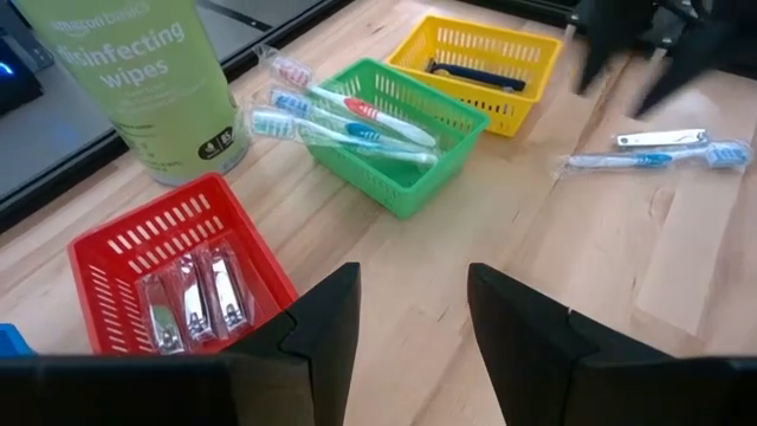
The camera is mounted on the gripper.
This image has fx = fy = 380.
camera range to the green tray at column 453, row 118 (centimeters) = 35.1
camera range to the red tray at column 198, row 214 (centimeters) = 30.9
the red tray at column 198, row 214 offset left or right (centimeters) = left: 16.0
left/right shift for the green tray at column 453, row 118 (centimeters) = right: 5.5
